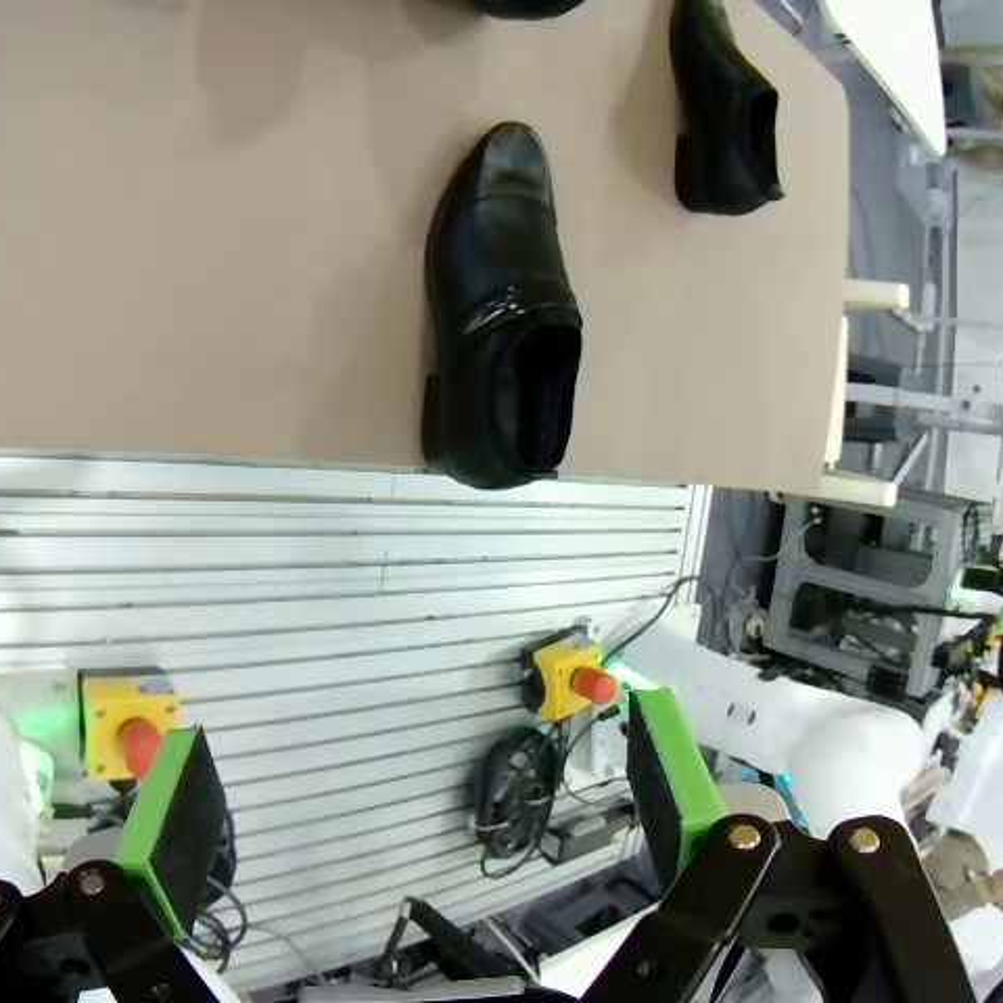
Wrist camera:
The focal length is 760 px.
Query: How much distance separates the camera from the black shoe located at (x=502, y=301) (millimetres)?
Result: 480 millimetres
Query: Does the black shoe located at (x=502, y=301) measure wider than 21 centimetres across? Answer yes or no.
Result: no
